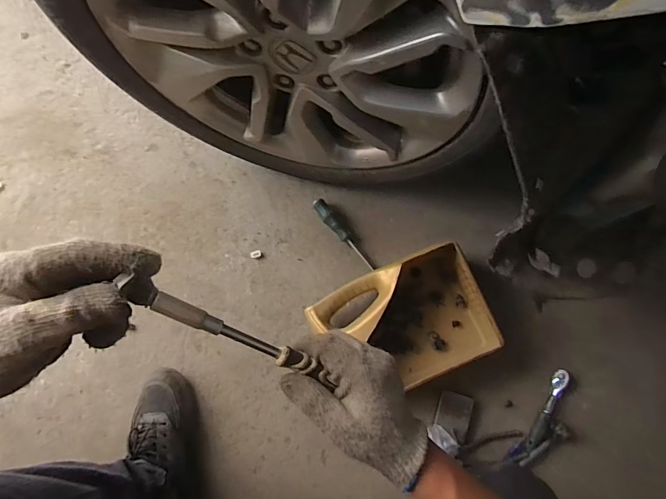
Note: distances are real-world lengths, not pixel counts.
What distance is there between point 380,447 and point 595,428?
600mm

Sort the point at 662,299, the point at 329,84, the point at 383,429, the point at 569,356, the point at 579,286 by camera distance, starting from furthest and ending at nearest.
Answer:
the point at 662,299 → the point at 569,356 → the point at 579,286 → the point at 329,84 → the point at 383,429

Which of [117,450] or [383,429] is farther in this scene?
[117,450]

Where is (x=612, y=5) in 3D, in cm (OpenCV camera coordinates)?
(11.3, -9.8, 16.3)

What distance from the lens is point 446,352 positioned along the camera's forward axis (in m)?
0.70

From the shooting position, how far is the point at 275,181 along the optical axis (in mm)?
807

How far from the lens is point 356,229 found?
78.2 cm

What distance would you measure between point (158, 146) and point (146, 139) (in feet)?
0.10

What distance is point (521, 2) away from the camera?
17.7cm

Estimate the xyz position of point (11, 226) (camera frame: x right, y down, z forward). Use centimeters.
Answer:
(-64.1, -4.5, 79.3)

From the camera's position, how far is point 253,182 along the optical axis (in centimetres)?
80.6

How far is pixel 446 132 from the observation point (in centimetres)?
54.6

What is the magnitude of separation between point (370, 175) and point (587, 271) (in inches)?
15.11

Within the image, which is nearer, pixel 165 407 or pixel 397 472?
pixel 397 472

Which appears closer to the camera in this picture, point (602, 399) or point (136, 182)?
point (602, 399)

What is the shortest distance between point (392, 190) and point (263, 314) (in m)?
0.35

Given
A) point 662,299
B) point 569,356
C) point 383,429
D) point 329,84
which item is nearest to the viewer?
point 383,429

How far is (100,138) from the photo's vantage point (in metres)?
0.84

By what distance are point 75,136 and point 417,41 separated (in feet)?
2.48

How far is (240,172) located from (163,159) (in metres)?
0.16

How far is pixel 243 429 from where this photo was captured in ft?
2.28

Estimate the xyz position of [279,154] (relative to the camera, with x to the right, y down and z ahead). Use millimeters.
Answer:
(-97, -170, 721)

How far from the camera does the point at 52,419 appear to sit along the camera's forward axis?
2.332ft
